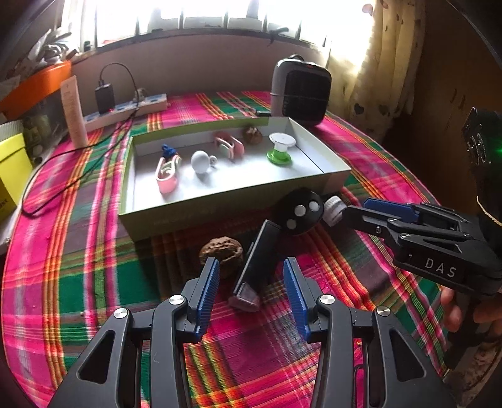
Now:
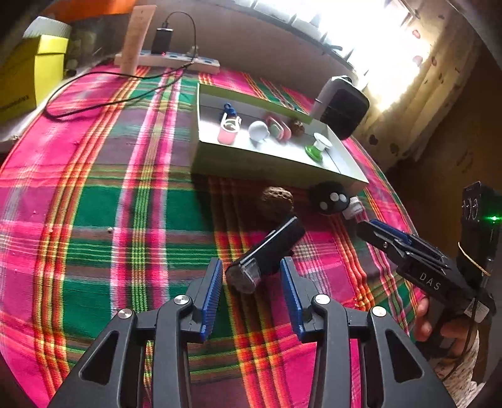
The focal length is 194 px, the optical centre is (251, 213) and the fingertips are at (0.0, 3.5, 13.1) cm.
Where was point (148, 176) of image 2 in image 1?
[101, 256]
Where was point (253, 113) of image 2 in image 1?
[200, 139]
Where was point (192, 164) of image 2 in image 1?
[128, 235]
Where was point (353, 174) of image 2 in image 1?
[331, 164]
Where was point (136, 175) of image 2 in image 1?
[92, 257]
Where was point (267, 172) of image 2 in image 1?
[214, 211]
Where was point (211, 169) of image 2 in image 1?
[151, 231]
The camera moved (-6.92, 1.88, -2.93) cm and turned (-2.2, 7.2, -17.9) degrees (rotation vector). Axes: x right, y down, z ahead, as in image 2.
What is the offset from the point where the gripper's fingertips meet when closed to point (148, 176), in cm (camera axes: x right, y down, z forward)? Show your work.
Same point in image 1: (101, 256)
Lens distortion: too large to triangulate
Estimated depth ≈ 14.4 cm
Right of the camera ≈ -8.6 cm
Down from the camera ≈ -3.1 cm
From the fingertips = (right, down, depth) - fingertips = (-8.6, -3.1, 14.4) - (0.0, 3.5, 13.1) = (-8.6, -6.6, 1.3) cm
Between the fingers? no
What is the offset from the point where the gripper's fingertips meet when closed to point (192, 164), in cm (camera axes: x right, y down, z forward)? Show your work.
Same point in image 1: (128, 235)
Lens distortion: too large to triangulate
Estimated depth ≈ 15.5 cm
Right of the camera ≈ -5.0 cm
Down from the camera ≈ -4.1 cm
From the fingertips = (right, down, depth) - fingertips = (-5.0, -4.1, 15.5) - (0.0, 3.5, 13.1) = (-5.0, -7.6, 2.4) cm
Between the fingers? no
